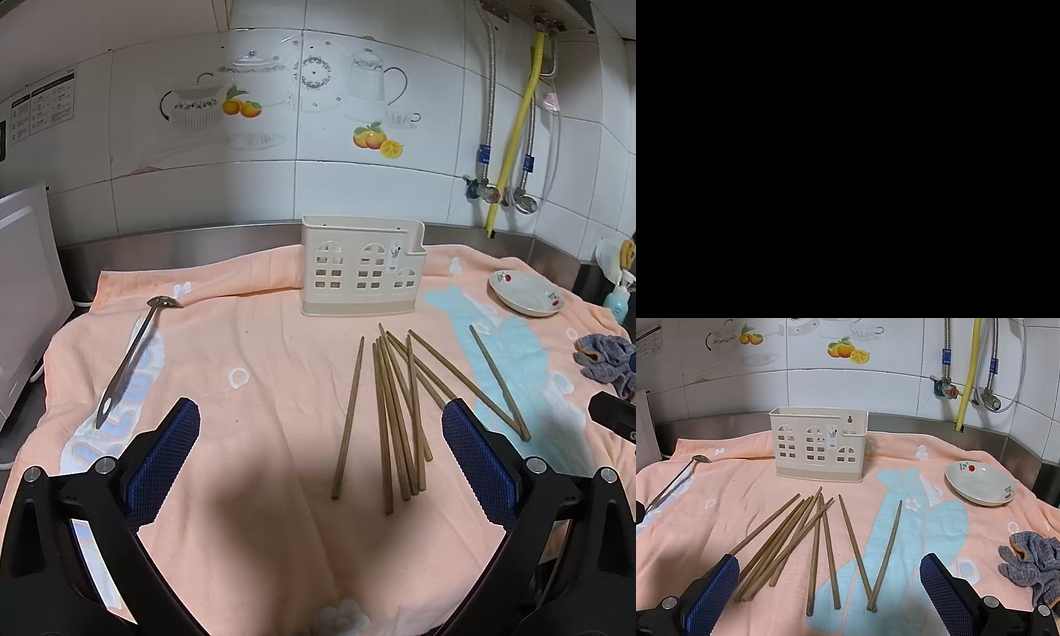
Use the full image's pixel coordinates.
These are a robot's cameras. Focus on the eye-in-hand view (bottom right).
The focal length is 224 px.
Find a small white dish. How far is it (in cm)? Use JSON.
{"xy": [979, 482], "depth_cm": 45.9}
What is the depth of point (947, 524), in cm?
35.8
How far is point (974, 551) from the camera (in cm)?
29.7
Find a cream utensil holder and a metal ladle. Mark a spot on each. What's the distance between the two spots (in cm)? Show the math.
Cream utensil holder: pixel (817, 444), depth ≈ 43.2 cm
Metal ladle: pixel (678, 477), depth ≈ 46.9 cm
Difference in the image plane ≈ 35.9 cm
Depth difference = 46.9 - 43.2 = 3.7 cm
Total distance = sqrt(difference in the image plane^2 + depth difference^2) = sqrt(35.9^2 + 3.7^2) = 36.1 cm
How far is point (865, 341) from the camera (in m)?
0.431
